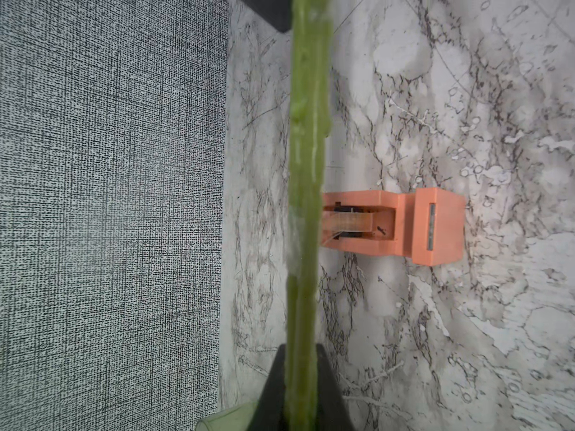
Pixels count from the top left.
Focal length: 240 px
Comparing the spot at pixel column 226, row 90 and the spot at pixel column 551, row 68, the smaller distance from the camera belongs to the spot at pixel column 551, row 68.
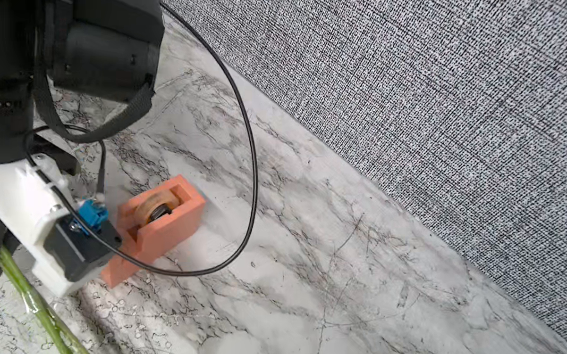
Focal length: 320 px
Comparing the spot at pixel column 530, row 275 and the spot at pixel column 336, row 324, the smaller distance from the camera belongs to the spot at pixel column 336, row 324.
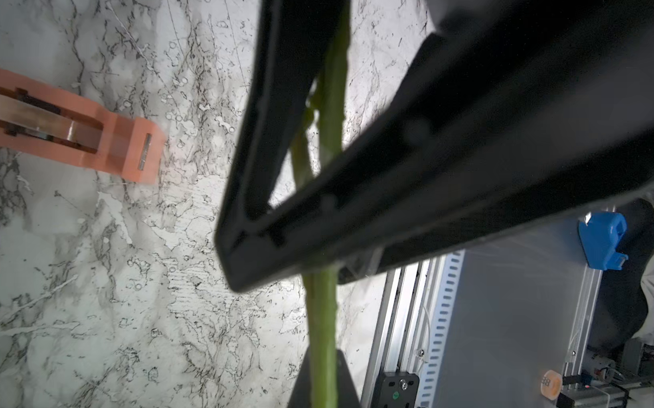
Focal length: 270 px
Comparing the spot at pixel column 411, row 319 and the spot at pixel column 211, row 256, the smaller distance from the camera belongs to the spot at pixel column 211, row 256.
